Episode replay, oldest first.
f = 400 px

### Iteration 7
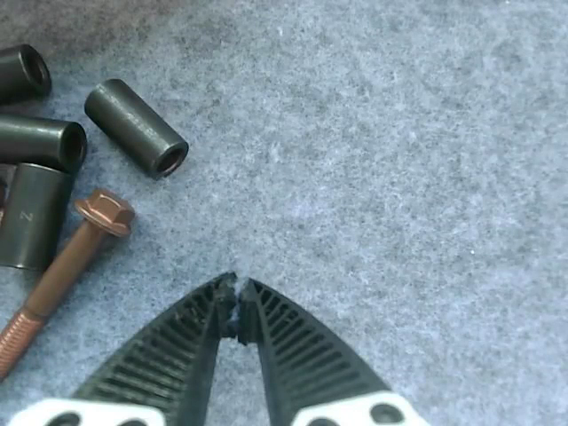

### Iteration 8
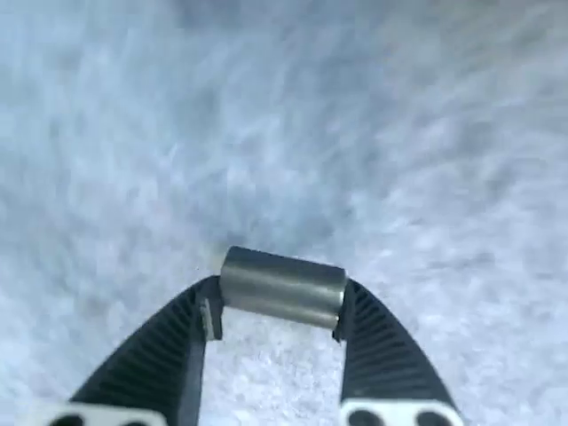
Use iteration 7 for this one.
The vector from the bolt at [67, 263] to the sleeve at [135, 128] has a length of two inches.
